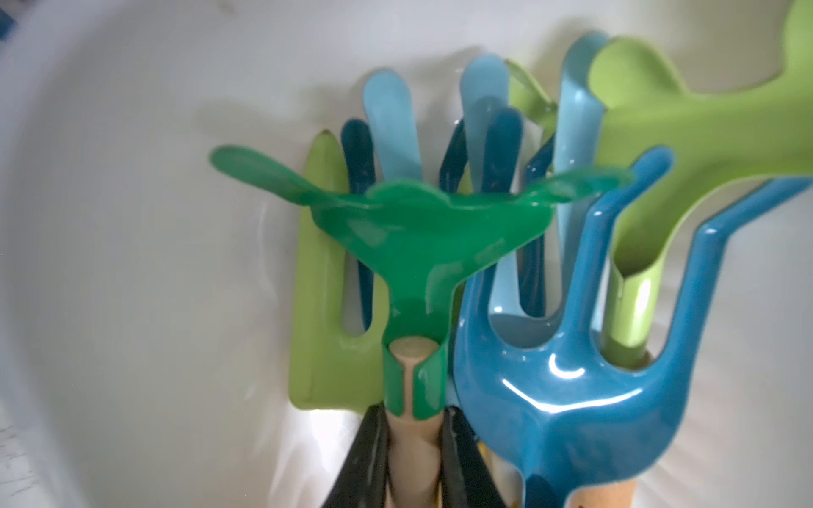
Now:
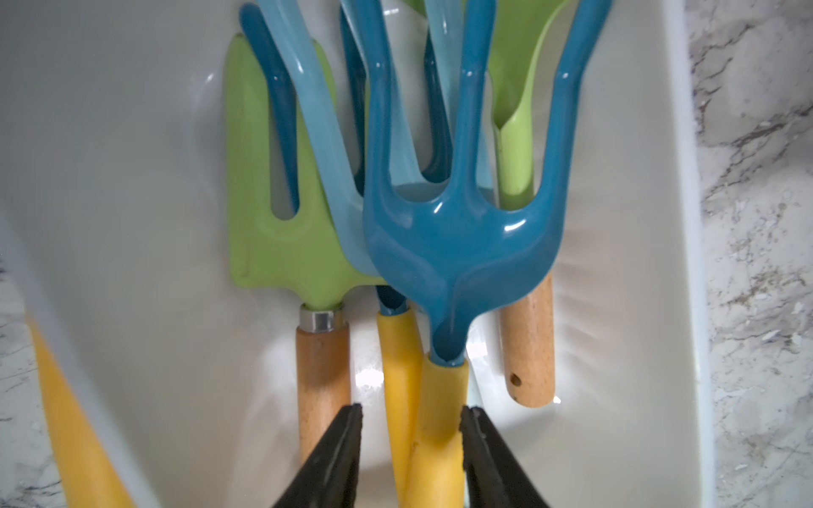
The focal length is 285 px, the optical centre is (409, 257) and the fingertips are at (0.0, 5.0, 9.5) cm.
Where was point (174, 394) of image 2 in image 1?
out of view
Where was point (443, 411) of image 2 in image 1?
out of view
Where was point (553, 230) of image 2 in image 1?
[675, 400]
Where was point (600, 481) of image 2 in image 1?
out of view
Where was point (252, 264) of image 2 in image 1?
[314, 386]
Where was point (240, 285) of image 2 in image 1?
[296, 402]
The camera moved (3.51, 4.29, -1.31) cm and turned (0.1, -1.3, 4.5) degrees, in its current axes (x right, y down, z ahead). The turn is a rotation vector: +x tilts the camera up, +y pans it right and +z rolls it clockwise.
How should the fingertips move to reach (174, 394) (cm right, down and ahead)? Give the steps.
Same point in image 1: out of view, so can't triangulate
Depth by eye ≈ 8.6 cm
Right of the camera ≈ -7.1 cm
Down from the camera ≈ 3.9 cm
Offset = (right, down, depth) − fingertips = (-7.1, 3.9, 8.6) − (0.0, 5.0, 9.5) = (-7.1, -1.1, -0.9) cm
Between the fingers? no
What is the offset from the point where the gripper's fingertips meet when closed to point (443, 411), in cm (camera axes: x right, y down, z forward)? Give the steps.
Same point in image 1: out of view, so can't triangulate
Depth by eye ≈ 9.5 cm
Right of the camera ≈ 1.1 cm
Down from the camera ≈ 4.8 cm
Offset = (right, down, depth) − fingertips = (1.1, 4.8, 9.5) − (0.0, 5.0, 9.5) = (1.1, -0.2, 0.0) cm
Between the fingers? yes
